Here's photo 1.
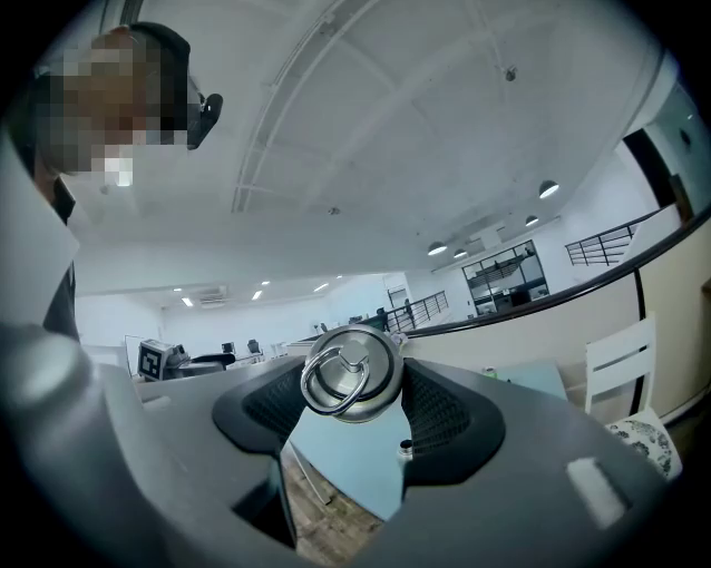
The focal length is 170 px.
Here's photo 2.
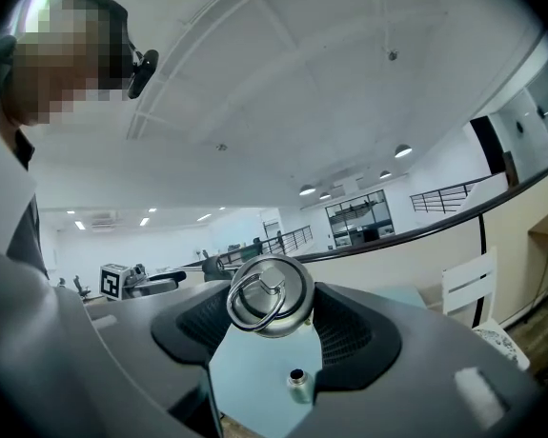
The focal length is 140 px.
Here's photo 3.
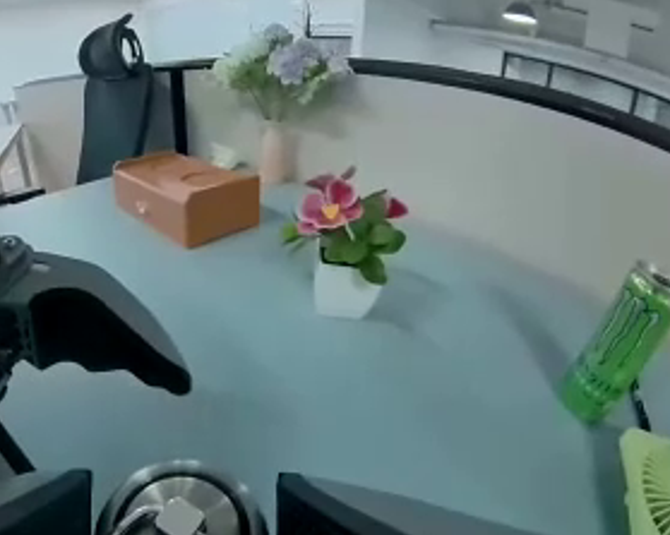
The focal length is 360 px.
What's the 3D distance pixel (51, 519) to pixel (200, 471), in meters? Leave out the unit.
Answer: 0.06
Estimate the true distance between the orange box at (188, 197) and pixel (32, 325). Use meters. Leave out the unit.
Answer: 0.35
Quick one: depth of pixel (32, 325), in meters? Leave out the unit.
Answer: 0.14
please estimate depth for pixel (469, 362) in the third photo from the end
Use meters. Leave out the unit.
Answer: 0.78
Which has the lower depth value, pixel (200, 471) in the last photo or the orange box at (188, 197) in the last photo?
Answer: pixel (200, 471) in the last photo
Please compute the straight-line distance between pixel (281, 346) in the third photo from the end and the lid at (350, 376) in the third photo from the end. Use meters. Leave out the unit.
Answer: 7.03
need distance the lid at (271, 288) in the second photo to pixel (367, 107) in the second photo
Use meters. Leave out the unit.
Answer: 4.42
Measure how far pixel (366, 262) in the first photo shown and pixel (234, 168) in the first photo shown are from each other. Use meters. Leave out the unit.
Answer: 3.50
